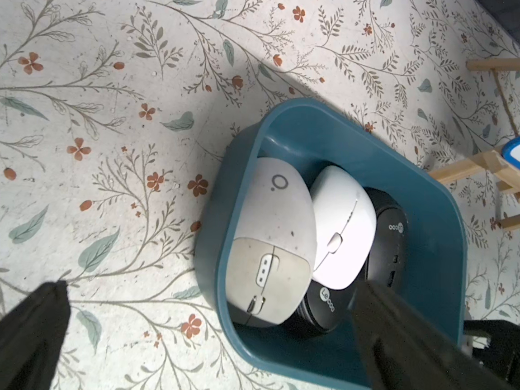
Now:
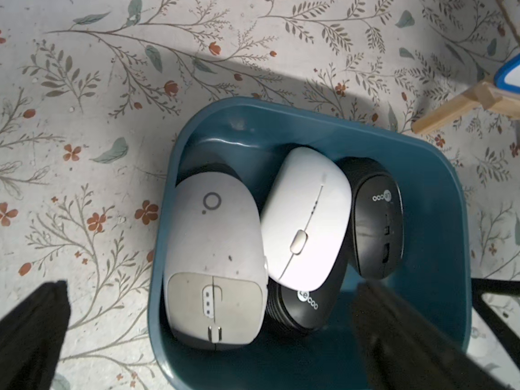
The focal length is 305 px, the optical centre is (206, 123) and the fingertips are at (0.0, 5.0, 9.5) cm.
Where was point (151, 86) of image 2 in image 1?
[222, 75]
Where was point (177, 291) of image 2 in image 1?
[238, 254]
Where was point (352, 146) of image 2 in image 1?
[376, 177]
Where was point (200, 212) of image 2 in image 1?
[269, 188]
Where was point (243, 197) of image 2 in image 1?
[303, 186]
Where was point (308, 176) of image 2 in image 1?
[344, 189]
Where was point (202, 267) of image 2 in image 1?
[266, 236]
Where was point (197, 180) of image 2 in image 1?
[266, 162]
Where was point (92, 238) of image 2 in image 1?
[148, 194]
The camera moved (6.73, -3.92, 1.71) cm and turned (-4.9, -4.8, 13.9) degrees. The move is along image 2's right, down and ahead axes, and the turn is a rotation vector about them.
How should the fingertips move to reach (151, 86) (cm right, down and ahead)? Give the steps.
Same point in image 1: (222, 75)
Lens distortion: small
Without the rotation = (222, 75) rotated by (4.9, 4.8, -13.9) degrees = (233, 42)
Shift in x = 233 - 151 = 82 px
Pixels from centre = 233 - 206 = 27 px
Depth = (focal length · move right - pixels from centre · move ahead) / shift = (305 · 6.73 - 27 · 1.71) / 82 = (2052.65 - 46.17) / 82 = 2006.48 / 82 = 24.5 cm
Right of the camera ≈ -4.4 cm
Down from the camera ≈ -2.8 cm
From the fingertips = (right, down, depth) - fingertips = (-4.4, -2.8, 24.5) - (0.0, 5.0, 9.5) = (-4.4, -7.8, 15.0) cm
Between the fingers? no
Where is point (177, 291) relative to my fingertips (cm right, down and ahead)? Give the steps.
Same point in image 1: (238, 254)
Lens distortion: small
Without the rotation = (238, 254) rotated by (4.9, 4.8, -13.9) degrees = (290, 212)
Shift in x = 290 - 177 = 113 px
Pixels from centre = 290 - 206 = 84 px
Depth = (focal length · move right - pixels from centre · move ahead) / shift = (305 · 6.73 - 84 · 1.71) / 113 = (2052.65 - 143.64) / 113 = 1909.01 / 113 = 16.9 cm
Right of the camera ≈ -1.6 cm
Down from the camera ≈ 8.7 cm
From the fingertips = (right, down, depth) - fingertips = (-1.6, 8.7, 16.9) - (0.0, 5.0, 9.5) = (-1.6, 3.7, 7.4) cm
Between the fingers? no
